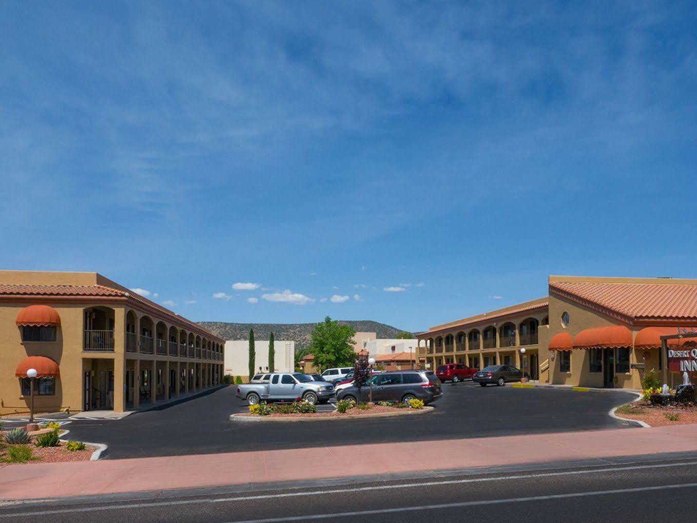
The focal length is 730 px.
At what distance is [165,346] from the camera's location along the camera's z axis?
159ft

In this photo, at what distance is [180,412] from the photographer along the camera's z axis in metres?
34.0

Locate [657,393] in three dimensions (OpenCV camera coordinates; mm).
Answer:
(9693, 4158, 22315)

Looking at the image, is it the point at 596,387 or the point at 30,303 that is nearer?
the point at 30,303

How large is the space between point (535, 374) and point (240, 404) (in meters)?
26.8

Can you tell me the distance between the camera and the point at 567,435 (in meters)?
17.1

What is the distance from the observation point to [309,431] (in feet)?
68.4

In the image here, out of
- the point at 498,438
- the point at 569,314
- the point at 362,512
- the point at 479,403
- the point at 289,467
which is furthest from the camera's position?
the point at 569,314

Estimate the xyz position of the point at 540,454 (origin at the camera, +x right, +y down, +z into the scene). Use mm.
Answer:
(3772, 3806, 14087)

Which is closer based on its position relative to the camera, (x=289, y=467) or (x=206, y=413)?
(x=289, y=467)

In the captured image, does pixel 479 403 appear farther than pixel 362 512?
Yes

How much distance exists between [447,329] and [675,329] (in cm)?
4046

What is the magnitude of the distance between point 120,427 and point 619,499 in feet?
64.9

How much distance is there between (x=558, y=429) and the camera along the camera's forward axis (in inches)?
751

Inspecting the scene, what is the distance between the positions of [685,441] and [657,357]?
85.1 feet

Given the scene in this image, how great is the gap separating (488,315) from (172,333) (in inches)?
1114

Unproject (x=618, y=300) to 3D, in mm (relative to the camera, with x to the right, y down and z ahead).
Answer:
(16454, 2421, 43401)

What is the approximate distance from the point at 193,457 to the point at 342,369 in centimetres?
3305

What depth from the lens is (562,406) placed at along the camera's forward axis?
27177 millimetres

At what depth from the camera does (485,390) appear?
44.6 m

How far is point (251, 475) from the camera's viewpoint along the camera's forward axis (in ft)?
41.7

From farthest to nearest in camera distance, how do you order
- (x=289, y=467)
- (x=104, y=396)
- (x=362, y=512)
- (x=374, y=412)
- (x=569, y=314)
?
1. (x=569, y=314)
2. (x=104, y=396)
3. (x=374, y=412)
4. (x=289, y=467)
5. (x=362, y=512)

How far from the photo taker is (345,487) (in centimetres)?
1149
